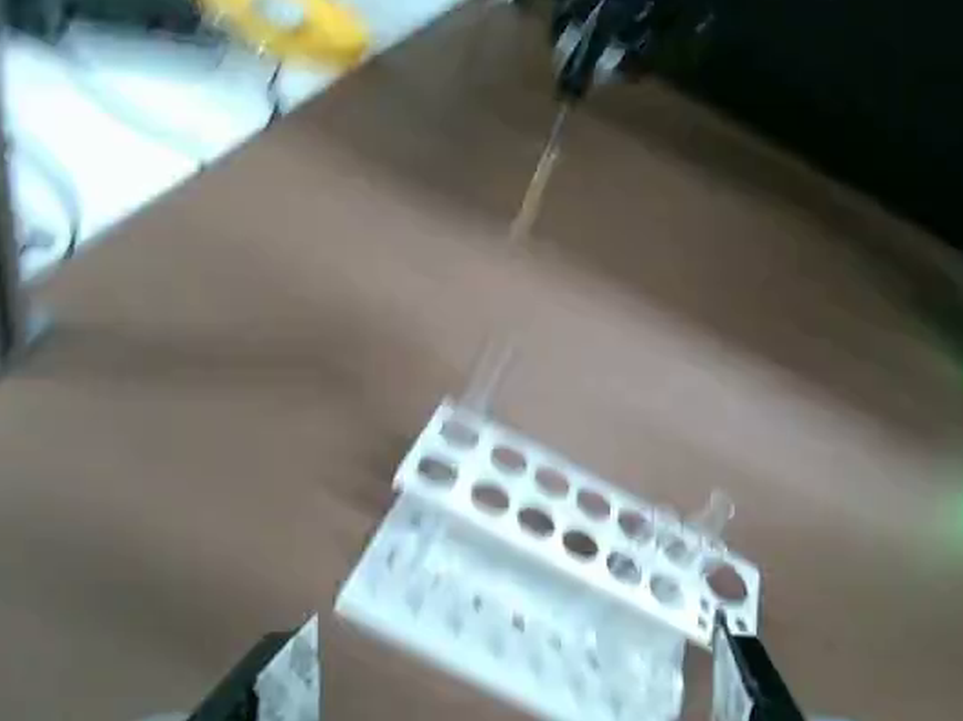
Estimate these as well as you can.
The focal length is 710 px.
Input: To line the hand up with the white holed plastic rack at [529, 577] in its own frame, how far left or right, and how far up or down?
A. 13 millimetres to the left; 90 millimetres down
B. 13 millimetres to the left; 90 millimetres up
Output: A
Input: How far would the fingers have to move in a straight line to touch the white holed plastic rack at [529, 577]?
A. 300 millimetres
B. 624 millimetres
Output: A
